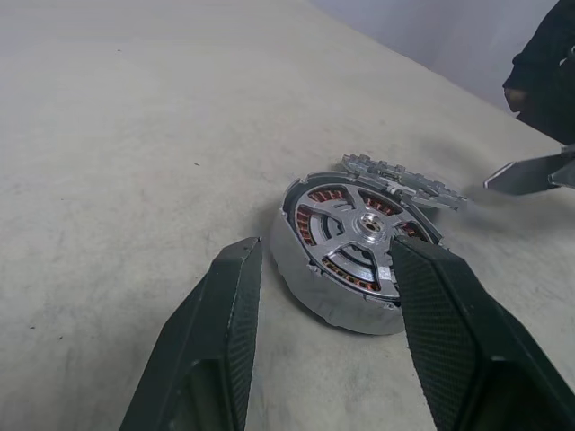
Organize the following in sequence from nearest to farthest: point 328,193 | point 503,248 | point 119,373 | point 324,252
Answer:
point 119,373, point 324,252, point 328,193, point 503,248

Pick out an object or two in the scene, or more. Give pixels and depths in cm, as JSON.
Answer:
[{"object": "spoked rotor", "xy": [363, 229], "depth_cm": 16.6}]

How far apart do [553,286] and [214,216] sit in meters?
0.21

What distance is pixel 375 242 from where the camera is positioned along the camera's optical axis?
0.16 metres

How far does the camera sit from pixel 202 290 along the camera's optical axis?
0.240ft

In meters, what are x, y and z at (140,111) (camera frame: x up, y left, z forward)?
(0.069, 0.095, 0.230)

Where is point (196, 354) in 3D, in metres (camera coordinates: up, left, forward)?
(-0.023, 0.015, 0.061)

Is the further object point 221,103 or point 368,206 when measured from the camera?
point 221,103

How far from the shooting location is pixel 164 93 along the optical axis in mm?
257

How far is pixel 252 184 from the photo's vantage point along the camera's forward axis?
0.21 metres

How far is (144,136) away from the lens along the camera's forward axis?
21.1cm

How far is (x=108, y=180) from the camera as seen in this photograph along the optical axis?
0.17 metres

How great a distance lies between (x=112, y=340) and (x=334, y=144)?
0.21 meters

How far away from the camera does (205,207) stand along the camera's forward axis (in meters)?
0.18

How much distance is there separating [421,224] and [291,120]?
14.2cm

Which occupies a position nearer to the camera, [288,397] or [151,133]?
[288,397]

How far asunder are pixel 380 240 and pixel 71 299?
12.7cm

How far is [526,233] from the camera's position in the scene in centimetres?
26.2
